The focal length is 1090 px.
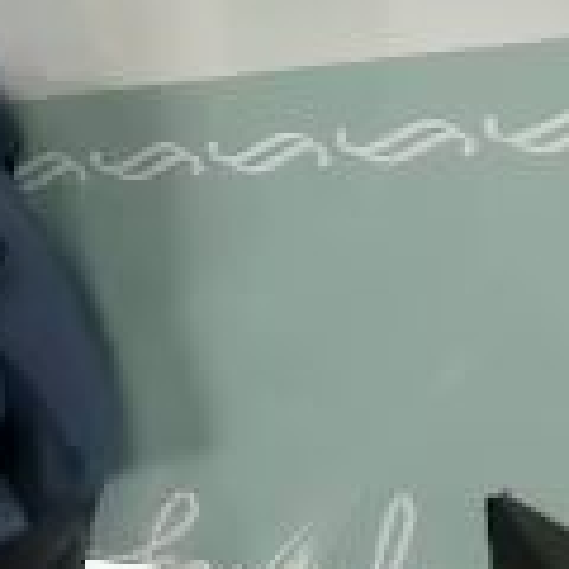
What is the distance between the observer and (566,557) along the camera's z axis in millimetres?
164

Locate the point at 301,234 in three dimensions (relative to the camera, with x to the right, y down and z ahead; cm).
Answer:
(0.4, -1.3, 27.7)

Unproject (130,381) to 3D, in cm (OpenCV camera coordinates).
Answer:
(-4.5, 2.9, 31.8)

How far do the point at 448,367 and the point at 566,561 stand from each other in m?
0.112

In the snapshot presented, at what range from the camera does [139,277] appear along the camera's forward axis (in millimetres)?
304

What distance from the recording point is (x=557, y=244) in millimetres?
249

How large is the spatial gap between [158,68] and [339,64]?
0.164 ft

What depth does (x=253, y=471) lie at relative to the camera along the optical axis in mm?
309

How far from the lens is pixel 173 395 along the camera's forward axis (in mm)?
313

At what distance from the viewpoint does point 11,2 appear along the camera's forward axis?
0.956 ft

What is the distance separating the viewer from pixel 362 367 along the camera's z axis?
28.2cm

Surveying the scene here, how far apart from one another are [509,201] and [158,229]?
9.7cm

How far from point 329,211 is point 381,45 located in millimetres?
43

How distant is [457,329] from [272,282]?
0.166 feet

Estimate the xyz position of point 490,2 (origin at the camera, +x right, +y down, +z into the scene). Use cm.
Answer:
(4.5, -6.1, 23.8)

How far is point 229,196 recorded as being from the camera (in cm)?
28.2

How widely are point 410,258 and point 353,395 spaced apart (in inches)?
1.70

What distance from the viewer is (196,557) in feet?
1.081
